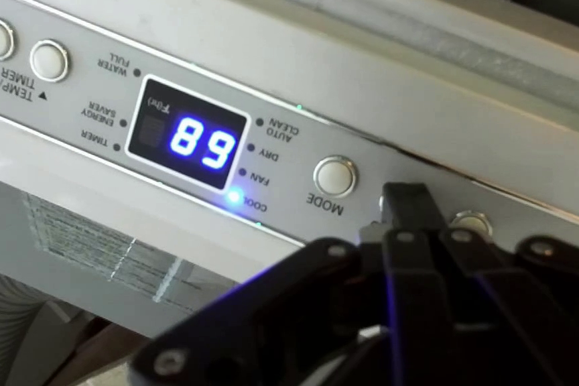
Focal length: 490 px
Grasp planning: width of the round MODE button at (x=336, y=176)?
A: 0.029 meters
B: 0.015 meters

B

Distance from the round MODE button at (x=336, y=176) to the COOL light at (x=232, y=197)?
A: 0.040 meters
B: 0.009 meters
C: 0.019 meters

A

